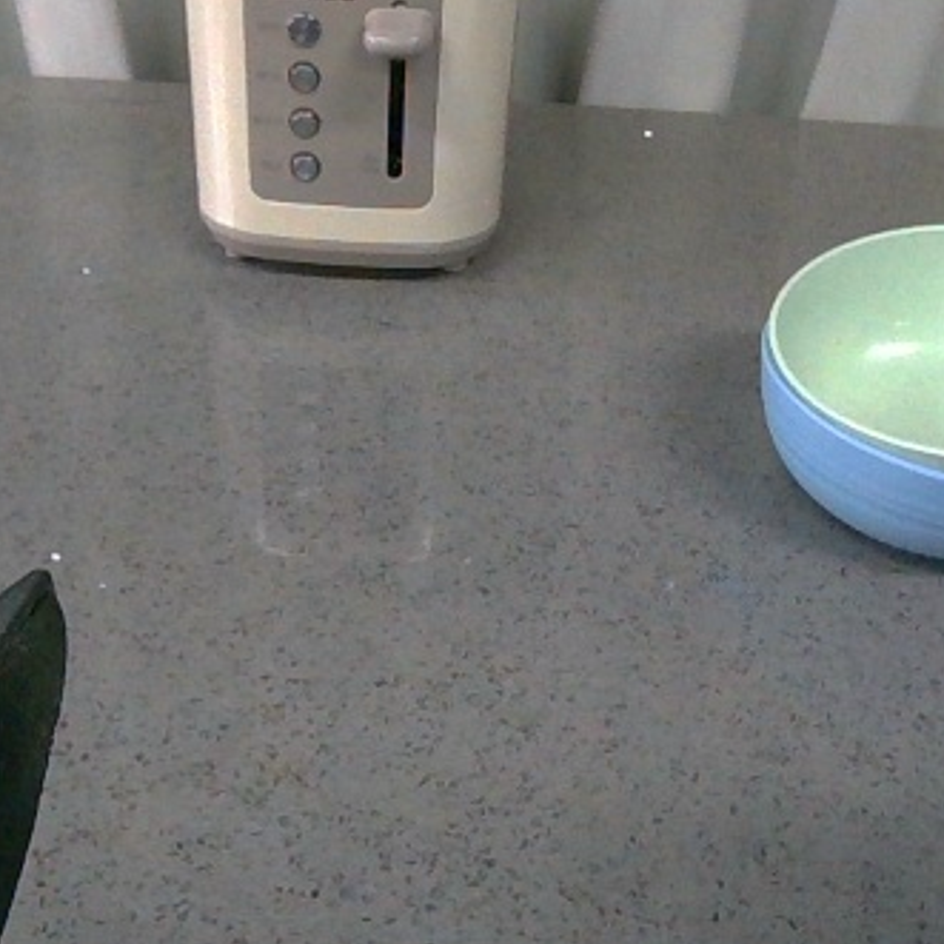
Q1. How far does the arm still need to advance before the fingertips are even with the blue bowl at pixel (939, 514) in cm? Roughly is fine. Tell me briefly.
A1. About 22 centimetres, forward only.

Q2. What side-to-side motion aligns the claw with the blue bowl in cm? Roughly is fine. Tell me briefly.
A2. Maybe 16 centimetres to the right.

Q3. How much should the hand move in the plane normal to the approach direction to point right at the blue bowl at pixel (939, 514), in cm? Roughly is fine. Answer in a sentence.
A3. Move the gripper 16 centimetres to the right and 15 centimetres down.

